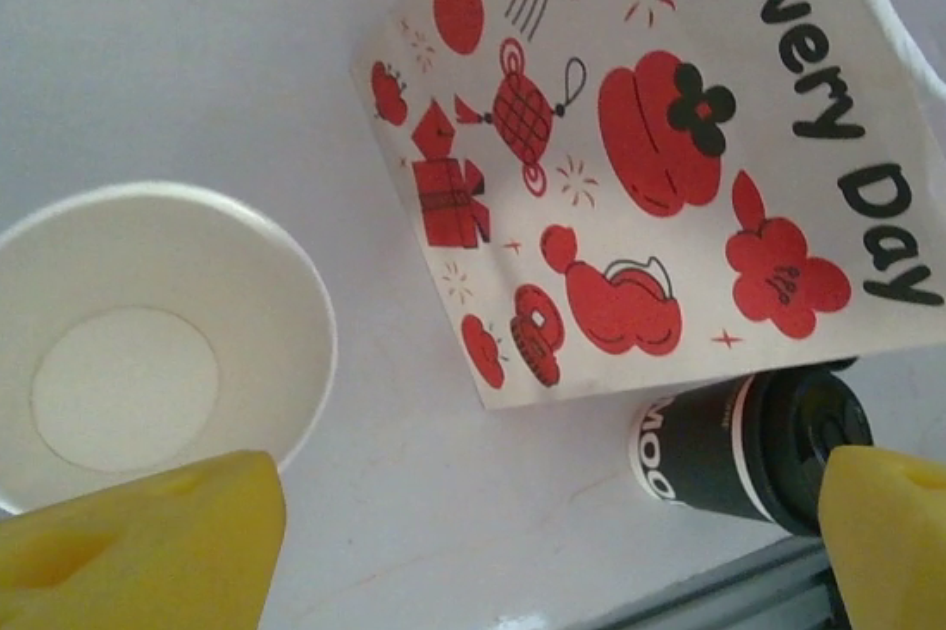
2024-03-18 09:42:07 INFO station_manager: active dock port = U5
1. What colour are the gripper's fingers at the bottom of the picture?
Yellow
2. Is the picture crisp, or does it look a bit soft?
A bit soft and grainy
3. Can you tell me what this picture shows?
A gripper's fingers reach over a pale surface holding an empty white cup, a dark lidded cup lying on its side, and a paper item printed with red drawings.
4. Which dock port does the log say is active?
The log says the active dock port is U5.
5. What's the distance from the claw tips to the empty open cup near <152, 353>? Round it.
24 centimeters
